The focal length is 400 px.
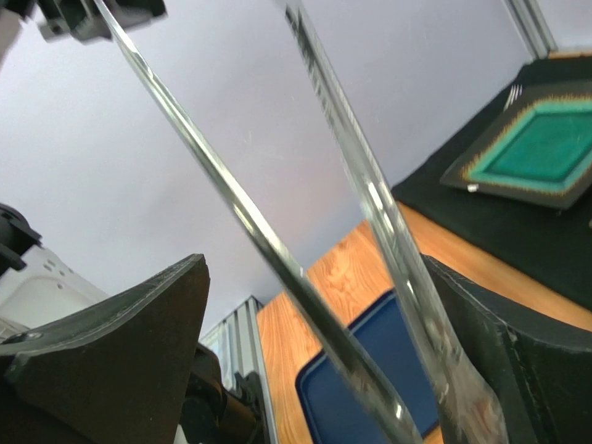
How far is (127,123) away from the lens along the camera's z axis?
0.646m

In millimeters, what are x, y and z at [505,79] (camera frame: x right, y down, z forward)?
(399, -272, 737)

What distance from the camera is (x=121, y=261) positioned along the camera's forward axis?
0.720 meters

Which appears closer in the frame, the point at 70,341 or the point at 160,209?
the point at 70,341

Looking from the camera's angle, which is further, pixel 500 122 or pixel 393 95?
pixel 393 95

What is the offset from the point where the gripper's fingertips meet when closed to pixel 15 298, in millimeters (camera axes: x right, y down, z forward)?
(-257, 52, 213)

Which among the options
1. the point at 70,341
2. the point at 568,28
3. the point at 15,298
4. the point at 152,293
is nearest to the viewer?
the point at 70,341

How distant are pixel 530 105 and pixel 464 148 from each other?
11.0 cm

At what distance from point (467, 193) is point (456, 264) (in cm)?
11.6

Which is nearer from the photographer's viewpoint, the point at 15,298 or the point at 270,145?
the point at 15,298

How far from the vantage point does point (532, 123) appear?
0.545m

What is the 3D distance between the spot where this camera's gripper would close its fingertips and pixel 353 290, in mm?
454

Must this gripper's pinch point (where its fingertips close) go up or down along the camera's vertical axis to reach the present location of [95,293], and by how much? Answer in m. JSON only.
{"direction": "down", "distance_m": 0.058}

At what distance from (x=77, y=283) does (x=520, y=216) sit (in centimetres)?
48.9

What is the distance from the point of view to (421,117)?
28.80 inches

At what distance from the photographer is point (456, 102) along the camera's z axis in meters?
0.734

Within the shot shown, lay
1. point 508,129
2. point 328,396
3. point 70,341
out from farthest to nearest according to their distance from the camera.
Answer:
1. point 508,129
2. point 328,396
3. point 70,341

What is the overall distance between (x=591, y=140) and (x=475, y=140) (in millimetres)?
177

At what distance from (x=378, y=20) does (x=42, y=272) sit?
24.25 inches

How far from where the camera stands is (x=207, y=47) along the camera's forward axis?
2.070 ft

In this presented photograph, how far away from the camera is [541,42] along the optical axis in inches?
27.91

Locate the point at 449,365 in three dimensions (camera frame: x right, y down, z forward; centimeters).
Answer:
(4.3, 4.1, 11.0)

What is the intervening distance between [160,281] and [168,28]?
0.608 meters

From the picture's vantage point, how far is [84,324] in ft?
0.288

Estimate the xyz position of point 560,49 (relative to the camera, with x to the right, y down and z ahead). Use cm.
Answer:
(47.8, -31.1, 69.3)

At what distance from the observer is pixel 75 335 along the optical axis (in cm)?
8.0

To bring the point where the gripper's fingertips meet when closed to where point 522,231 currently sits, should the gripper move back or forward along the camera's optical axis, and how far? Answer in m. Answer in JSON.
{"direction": "forward", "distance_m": 0.282}
